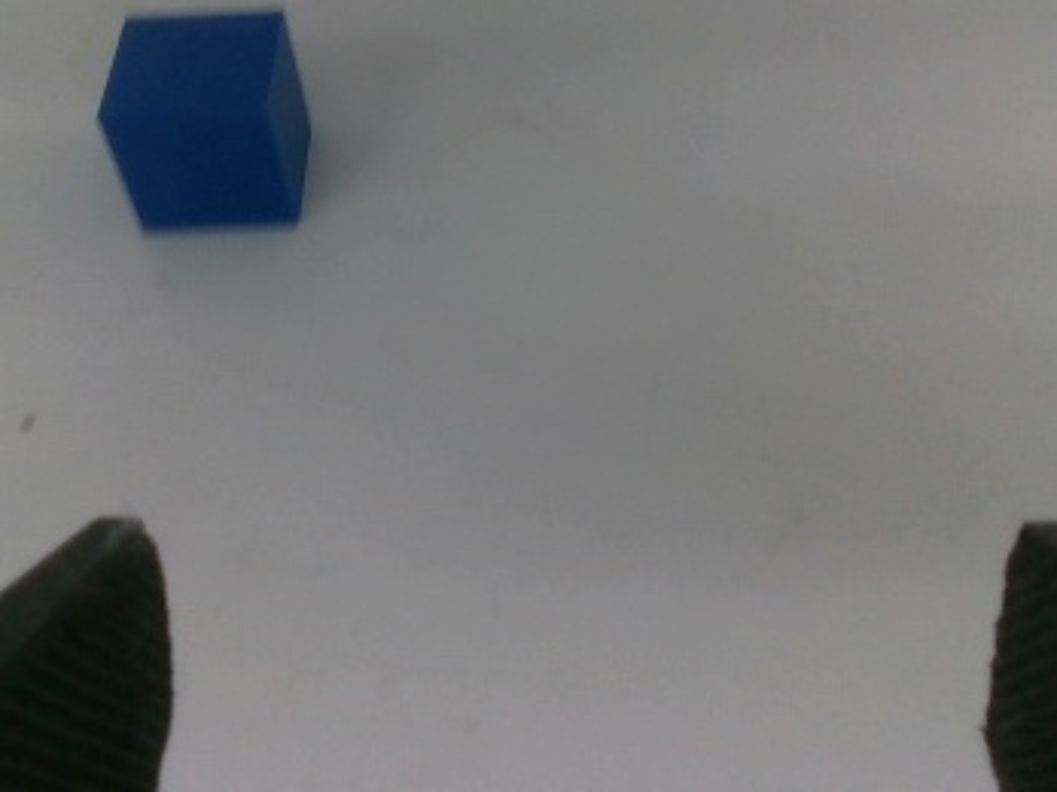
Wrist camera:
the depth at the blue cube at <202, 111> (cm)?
Its depth is about 40.2 cm.
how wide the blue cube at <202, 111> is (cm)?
roughly 6.1 cm
